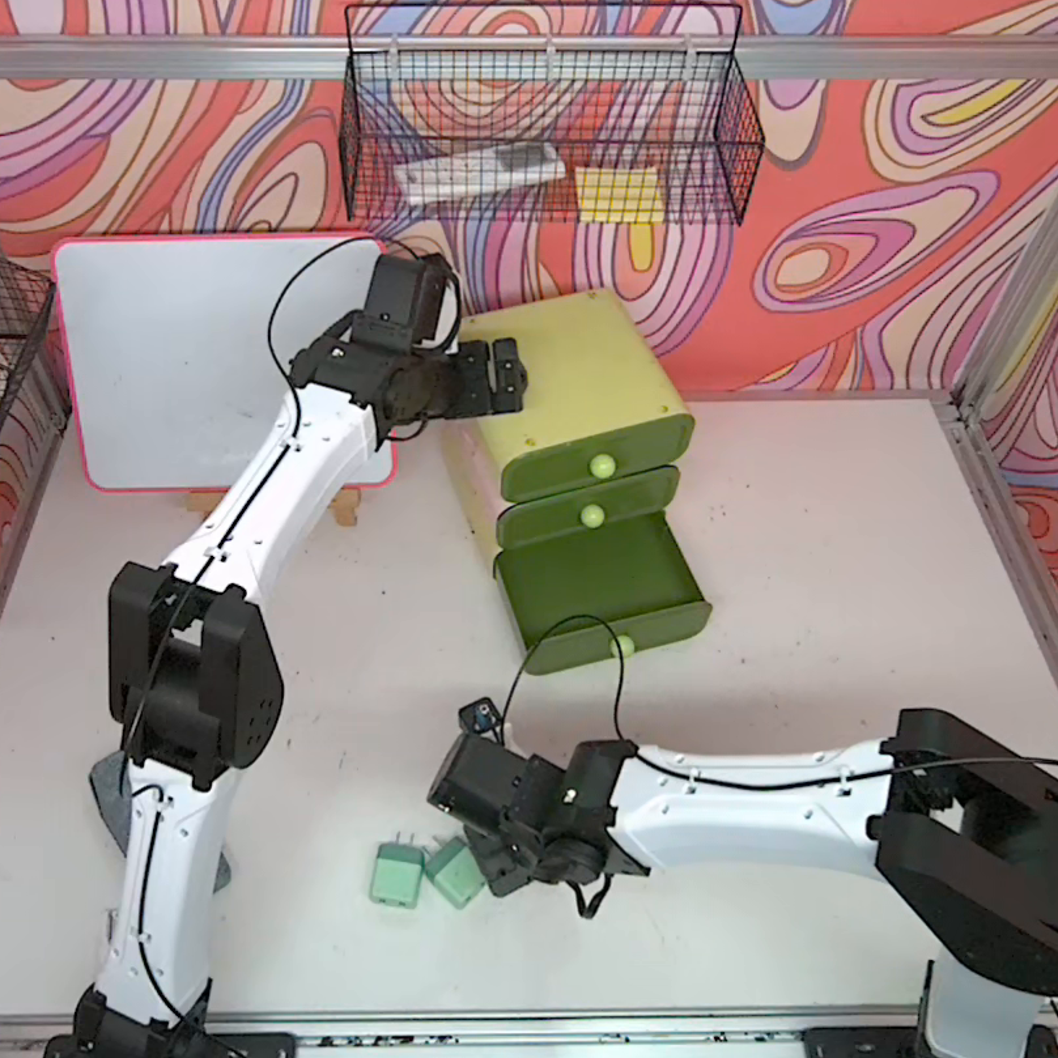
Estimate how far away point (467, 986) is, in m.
0.799
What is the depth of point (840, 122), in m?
0.985
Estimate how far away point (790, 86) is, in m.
0.963
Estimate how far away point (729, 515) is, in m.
1.115
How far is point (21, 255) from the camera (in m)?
1.073
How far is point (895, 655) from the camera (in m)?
1.000
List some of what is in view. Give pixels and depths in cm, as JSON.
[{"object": "green top drawer", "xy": [658, 441], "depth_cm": 92.2}, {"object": "yellow block in back basket", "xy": [615, 187], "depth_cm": 92.2}, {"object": "grey box in back basket", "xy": [442, 174], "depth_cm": 90.6}]
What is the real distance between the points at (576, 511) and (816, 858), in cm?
48.6
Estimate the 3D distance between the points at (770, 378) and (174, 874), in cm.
95.2
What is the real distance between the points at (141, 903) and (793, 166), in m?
0.923
